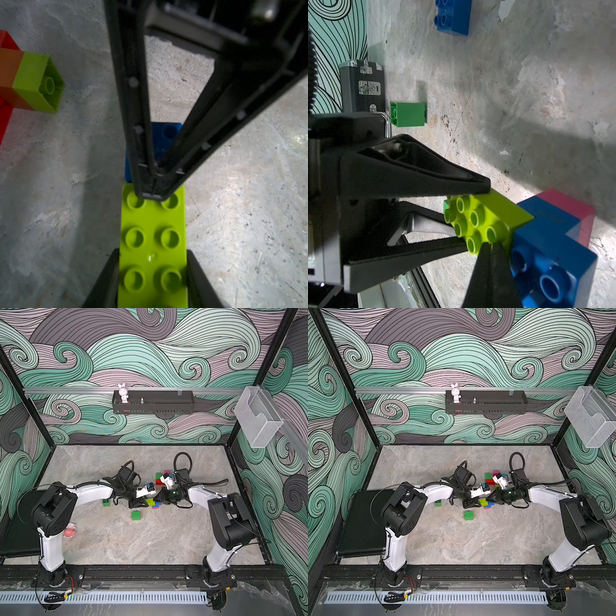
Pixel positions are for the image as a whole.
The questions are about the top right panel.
wrist frame vert delta from the tool axis to the loose blue brick near (453, 13) ... 10.9 cm up
the loose blue brick near (453, 13) forward separation from the gripper tips along the gripper's axis ... 15.5 cm
required lateral move for the loose blue brick near (453, 13) ... left
